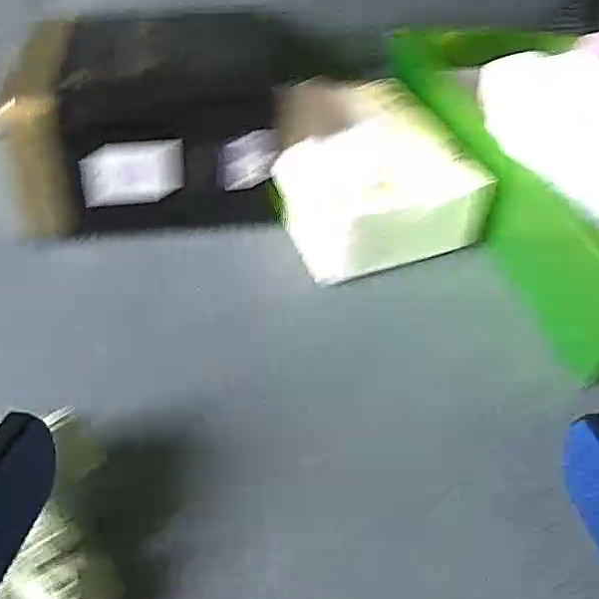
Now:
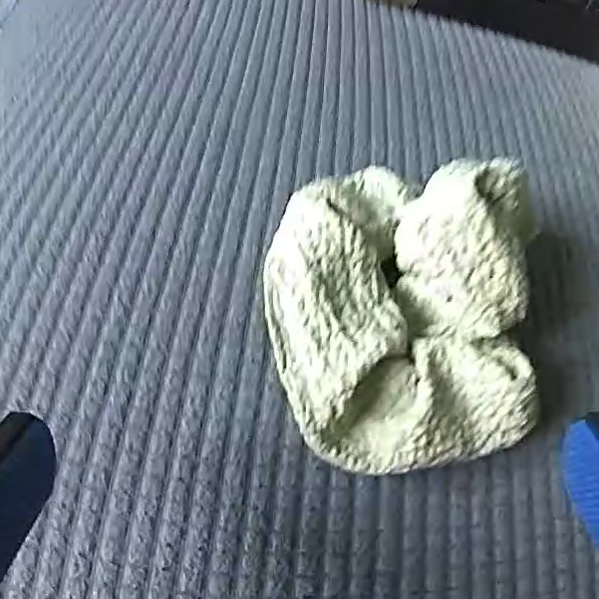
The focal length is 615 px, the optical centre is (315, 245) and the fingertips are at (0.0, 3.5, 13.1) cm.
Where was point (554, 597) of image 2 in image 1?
out of view
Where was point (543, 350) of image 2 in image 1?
[136, 552]
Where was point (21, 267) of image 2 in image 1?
out of view
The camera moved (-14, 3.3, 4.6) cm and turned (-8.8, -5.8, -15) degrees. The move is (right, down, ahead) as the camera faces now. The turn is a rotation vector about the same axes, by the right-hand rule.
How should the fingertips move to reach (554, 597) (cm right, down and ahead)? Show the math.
Match in image 1: out of view, so can't triangulate
Estimated depth: about 13.8 cm
Right of the camera: about 6.5 cm
Down from the camera: about 9.6 cm
From the fingertips = (right, down, depth) - fingertips = (6.5, 9.6, 13.8) - (0.0, 3.5, 13.1) = (6.5, 6.1, 0.7) cm
Is that point where the fingertips would close? no
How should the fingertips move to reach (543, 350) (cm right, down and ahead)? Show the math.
Match in image 1: (136, 552)
Lens distortion: too large to triangulate
Estimated depth: about 18.5 cm
Right of the camera: about 7.3 cm
Down from the camera: about 3.4 cm
From the fingertips = (right, down, depth) - fingertips = (7.3, 3.4, 18.5) - (0.0, 3.5, 13.1) = (7.3, -0.1, 5.4) cm
Is that point where the fingertips would close? no
